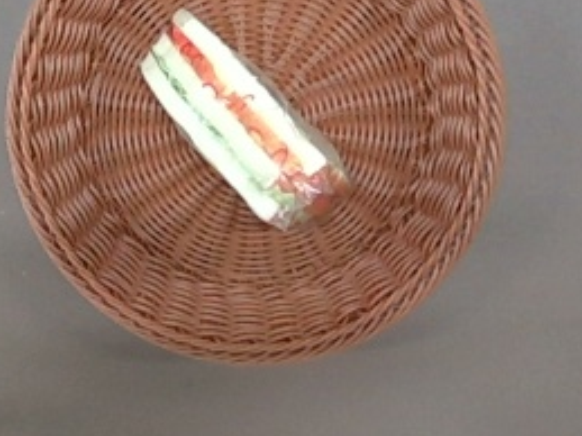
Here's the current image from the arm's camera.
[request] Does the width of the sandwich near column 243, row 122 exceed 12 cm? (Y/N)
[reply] N.
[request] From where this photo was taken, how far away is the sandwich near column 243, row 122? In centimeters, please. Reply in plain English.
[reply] The camera is separated from the sandwich near column 243, row 122 by 46.7 cm.
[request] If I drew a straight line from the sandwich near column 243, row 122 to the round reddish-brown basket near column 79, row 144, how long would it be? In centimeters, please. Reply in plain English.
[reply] The distance of the sandwich near column 243, row 122 from the round reddish-brown basket near column 79, row 144 is about 13.7 cm.
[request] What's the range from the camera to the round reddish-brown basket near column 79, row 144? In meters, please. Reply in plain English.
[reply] Looking through the camera, the round reddish-brown basket near column 79, row 144 is about 0.555 m away.
